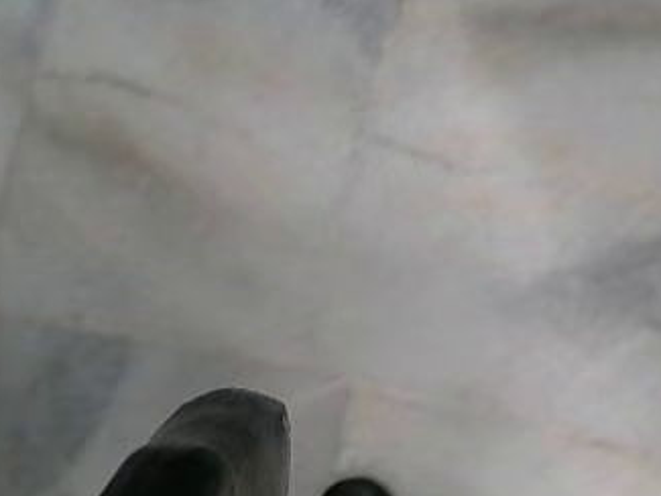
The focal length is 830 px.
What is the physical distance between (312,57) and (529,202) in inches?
8.38

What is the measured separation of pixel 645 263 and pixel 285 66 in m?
0.331

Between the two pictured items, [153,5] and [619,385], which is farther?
[153,5]

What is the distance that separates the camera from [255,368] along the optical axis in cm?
66.7

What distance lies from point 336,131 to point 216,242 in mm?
134

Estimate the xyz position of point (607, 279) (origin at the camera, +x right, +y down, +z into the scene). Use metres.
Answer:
(0.218, 0.024, 0.624)

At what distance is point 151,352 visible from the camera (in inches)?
26.90

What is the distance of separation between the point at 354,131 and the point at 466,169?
9.6 centimetres

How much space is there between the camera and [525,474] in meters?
0.616

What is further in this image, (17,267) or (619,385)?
(17,267)

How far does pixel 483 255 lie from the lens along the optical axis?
25.39 inches

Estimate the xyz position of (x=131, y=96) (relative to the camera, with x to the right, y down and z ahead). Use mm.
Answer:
(-163, -124, 710)

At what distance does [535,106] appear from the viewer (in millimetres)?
651

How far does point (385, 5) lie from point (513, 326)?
0.919 feet

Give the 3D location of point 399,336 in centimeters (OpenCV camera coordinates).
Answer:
(5.6, 7.1, 64.9)

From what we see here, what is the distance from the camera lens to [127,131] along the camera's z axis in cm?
70.7

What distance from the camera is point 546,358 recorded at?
0.624m

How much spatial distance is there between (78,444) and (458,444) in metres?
0.316

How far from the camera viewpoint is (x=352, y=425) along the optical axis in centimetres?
64.4

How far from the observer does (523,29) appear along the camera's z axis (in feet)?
2.164
